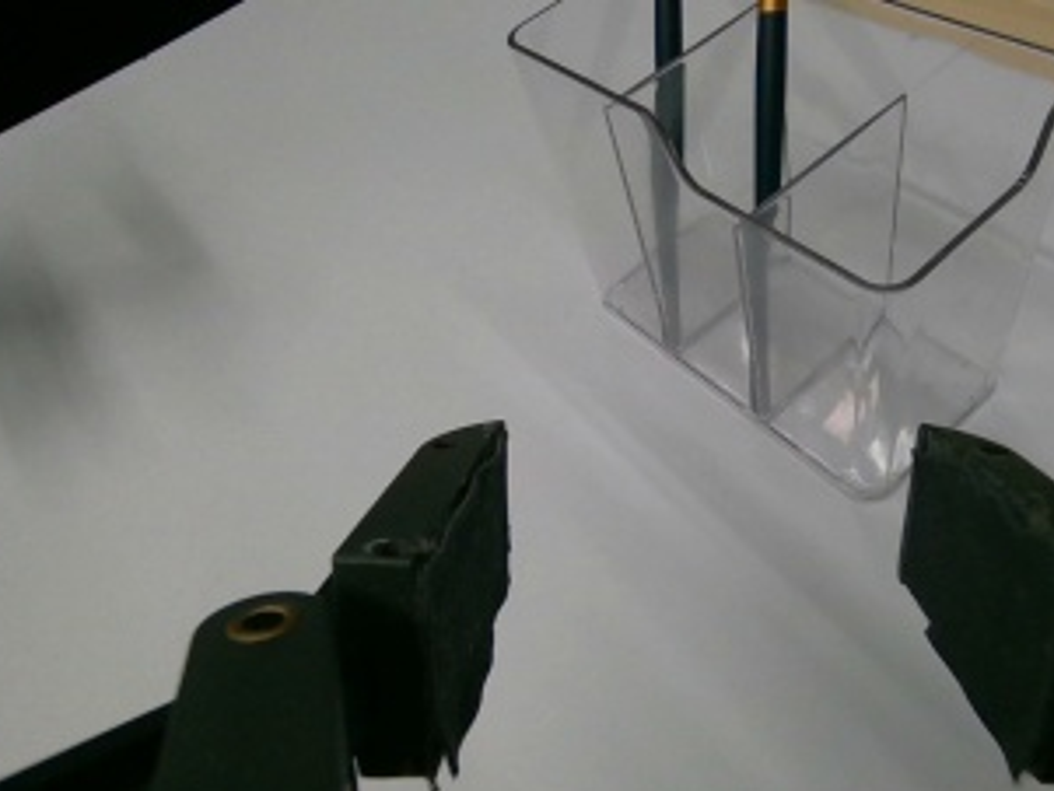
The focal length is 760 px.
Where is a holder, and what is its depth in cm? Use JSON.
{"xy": [831, 295], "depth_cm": 15.8}
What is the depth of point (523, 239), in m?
0.31
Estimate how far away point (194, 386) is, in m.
0.31
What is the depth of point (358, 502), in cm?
25.7
